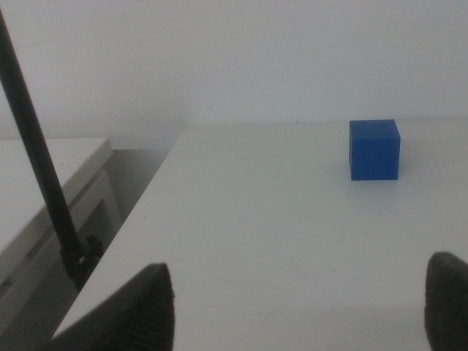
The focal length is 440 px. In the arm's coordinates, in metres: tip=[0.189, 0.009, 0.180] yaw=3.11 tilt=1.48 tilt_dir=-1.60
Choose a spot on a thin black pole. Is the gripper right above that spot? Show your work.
Thin black pole: at (28, 139)
Spot straight below the gripper: below the picture
Offset right in the picture ≈ -0.240 m
Offset up in the picture ≈ 0.288 m
Picture right, in the arm's axes = (cos(yaw), sin(yaw)) = (cos(3.11), sin(3.11)) = (-1.000, 0.032)
Picture up, in the arm's axes = (-sin(yaw), cos(yaw)) = (-0.032, -1.000)
Move = offset right × picture right + offset up × picture up = -0.240 × (-1.000, 0.032) + 0.288 × (-0.032, -1.000) = (0.231, -0.296) m
Target = tip + move = (0.189, 0.009) + (0.231, -0.296) = (0.420, -0.287) m
Length of the move = √(0.231² + (-0.296)²) = 0.375 m
Lined up (within 0.02 m)? 0.375 ≥ 0.02, so no
